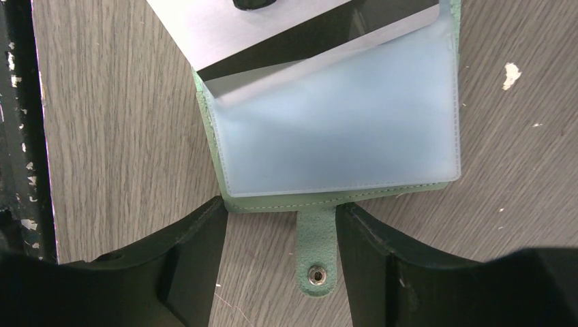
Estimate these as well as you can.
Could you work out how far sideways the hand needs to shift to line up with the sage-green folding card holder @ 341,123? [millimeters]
The left/right gap between the gripper fingers and the sage-green folding card holder @ 341,123 measures 25 millimetres right.
